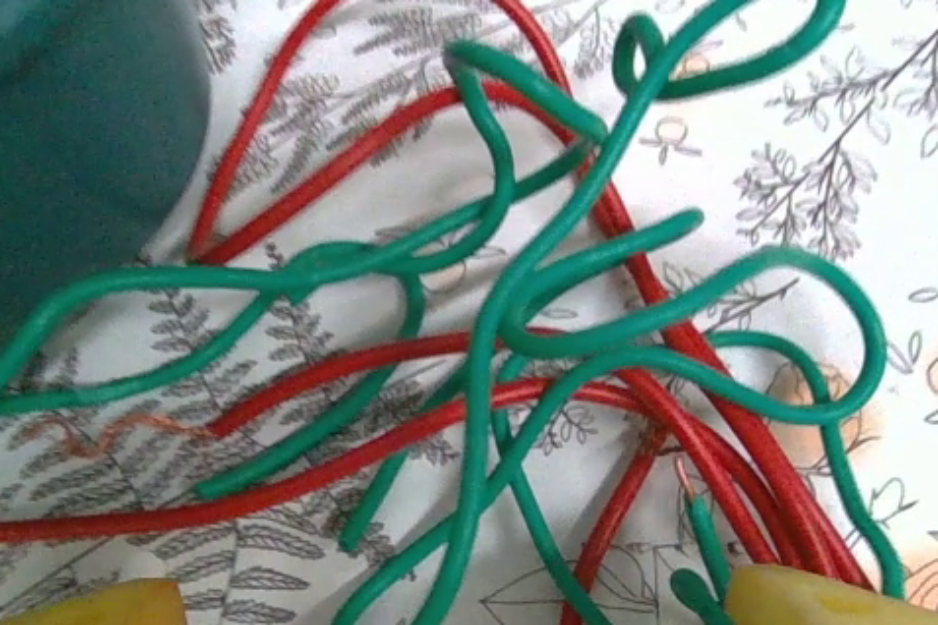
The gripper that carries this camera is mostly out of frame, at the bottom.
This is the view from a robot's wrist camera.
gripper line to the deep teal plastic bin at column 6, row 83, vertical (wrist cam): up: 0.061 metres
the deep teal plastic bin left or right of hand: left
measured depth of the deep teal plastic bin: 0.079 metres
